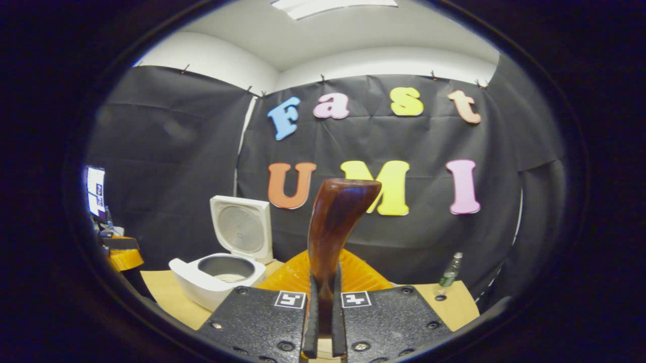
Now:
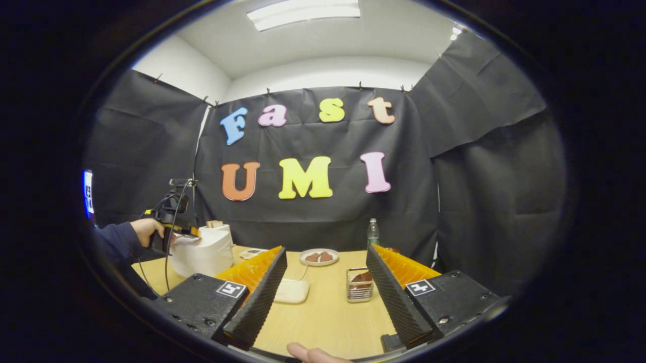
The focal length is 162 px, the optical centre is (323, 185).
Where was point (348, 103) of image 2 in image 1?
[425, 94]
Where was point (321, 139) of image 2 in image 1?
[396, 138]
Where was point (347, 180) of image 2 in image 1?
[429, 195]
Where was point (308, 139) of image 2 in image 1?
[379, 137]
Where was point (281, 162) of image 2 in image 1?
[344, 165]
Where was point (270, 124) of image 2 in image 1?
[329, 116]
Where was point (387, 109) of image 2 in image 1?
[471, 105]
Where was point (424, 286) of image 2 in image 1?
on the gripper
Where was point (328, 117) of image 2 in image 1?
[403, 109]
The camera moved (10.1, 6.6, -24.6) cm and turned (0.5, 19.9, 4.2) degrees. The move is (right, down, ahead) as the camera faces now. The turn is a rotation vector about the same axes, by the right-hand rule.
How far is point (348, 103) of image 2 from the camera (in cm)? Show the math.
In image 1: (425, 94)
Lens distortion: too large to triangulate
Depth by eye ~ 110.6 cm
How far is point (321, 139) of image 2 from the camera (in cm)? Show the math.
In image 1: (396, 138)
Lens distortion: too large to triangulate
Depth by eye ~ 108.3 cm
